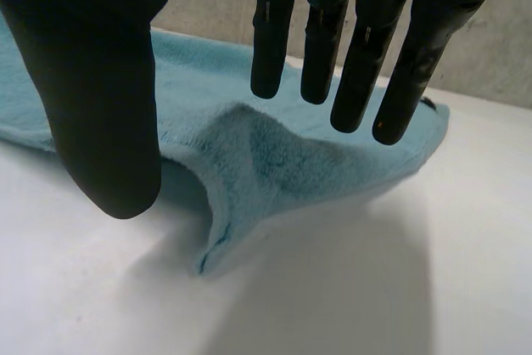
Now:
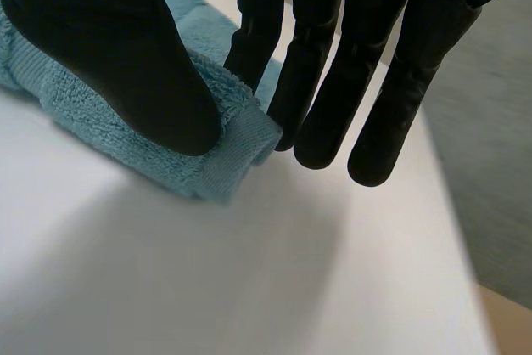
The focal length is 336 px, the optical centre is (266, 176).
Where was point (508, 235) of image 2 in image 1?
out of view
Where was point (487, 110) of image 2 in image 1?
out of view
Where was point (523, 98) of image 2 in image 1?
out of view
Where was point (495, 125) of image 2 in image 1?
out of view
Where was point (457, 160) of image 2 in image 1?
out of view
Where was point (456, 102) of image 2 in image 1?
out of view
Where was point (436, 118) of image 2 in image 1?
out of view
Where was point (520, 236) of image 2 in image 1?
out of view
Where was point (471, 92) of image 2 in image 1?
out of view
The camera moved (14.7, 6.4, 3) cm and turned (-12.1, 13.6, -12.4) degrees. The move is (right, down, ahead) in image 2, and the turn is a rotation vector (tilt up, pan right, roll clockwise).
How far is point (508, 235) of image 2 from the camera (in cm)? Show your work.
Match in image 1: out of view, so can't triangulate
Estimated depth: about 68.2 cm
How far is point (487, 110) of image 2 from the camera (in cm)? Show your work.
Match in image 1: out of view, so can't triangulate
Estimated depth: about 57.9 cm
